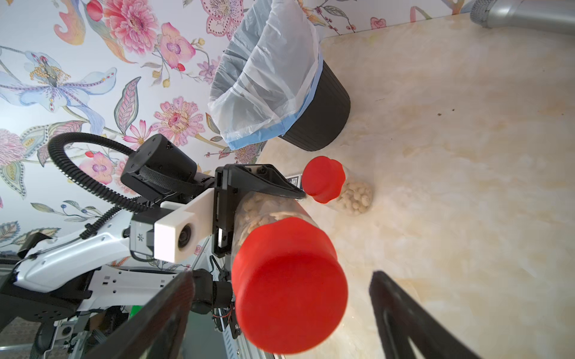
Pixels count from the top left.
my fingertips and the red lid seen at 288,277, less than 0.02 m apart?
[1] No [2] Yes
[2] Yes
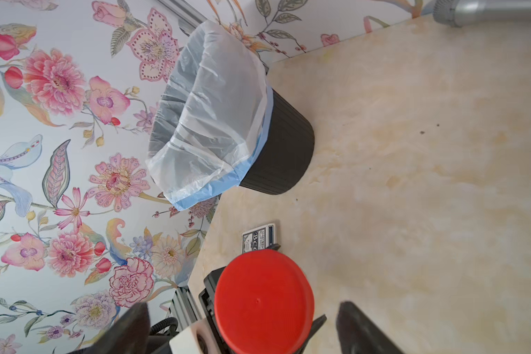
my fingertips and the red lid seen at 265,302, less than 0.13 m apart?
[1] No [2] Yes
[2] Yes
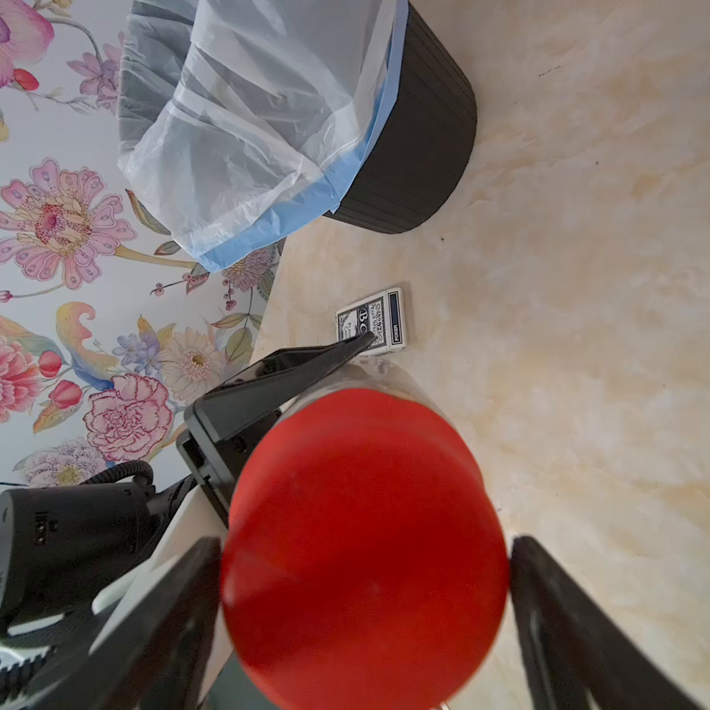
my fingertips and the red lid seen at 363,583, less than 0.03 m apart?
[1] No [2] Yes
[2] Yes
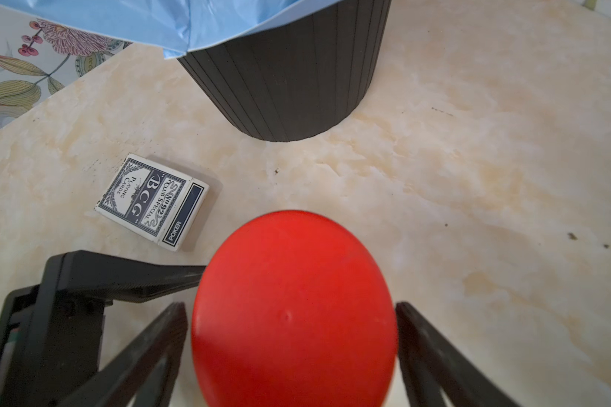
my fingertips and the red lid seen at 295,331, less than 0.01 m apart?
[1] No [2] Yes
[1] No
